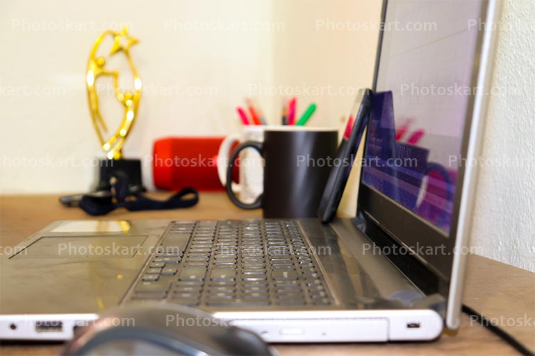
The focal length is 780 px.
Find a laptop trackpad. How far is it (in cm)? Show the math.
Pixel: (83, 248)
Opposite edges: (11, 257), (143, 242)
Size in pixels = sqrt((143 - 11)**2 + (257 - 242)**2) = 133 px
Actual size ~ 9.6 cm
Distance = focal length * actual size / size in pixels = 780 * 9.6 / 133 = 56.3 cm
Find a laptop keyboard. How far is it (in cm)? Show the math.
Pixel: (233, 266)
Opposite edges: (146, 266), (319, 270)
Size in pixels = sqrt((319 - 146)**2 + (270 - 266)**2) = 173 px
Actual size ~ 11.1 cm
Distance = focal length * actual size / size in pixels = 780 * 11.1 / 173 = 50.0 cm
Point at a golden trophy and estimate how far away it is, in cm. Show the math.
Pixel: (126, 104)
Opposite edges: (109, 187), (110, 30)
Size in pixels = sqrt((110 - 109)**2 + (187 - 30)**2) = 157 px
Actual size ~ 18.6 cm
Distance = focal length * actual size / size in pixels = 780 * 18.6 / 157 = 92.4 cm
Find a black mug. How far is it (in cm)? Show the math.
Pixel: (290, 170)
Opposite edges: (256, 207), (328, 128)
Size in pixels = sqrt((328 - 256)**2 + (207 - 128)**2) = 107 px
Actual size ~ 9.7 cm
Distance = focal length * actual size / size in pixels = 780 * 9.7 / 107 = 70.7 cm
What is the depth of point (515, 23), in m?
0.537
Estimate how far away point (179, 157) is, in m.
0.921
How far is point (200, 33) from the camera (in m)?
0.998
